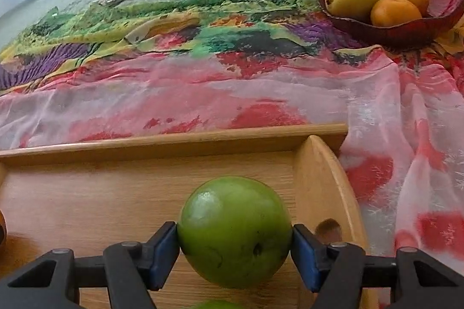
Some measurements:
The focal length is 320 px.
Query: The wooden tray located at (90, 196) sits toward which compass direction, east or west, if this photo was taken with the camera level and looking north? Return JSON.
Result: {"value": "west"}
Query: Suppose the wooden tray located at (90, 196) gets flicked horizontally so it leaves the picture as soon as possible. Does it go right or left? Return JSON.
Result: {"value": "left"}
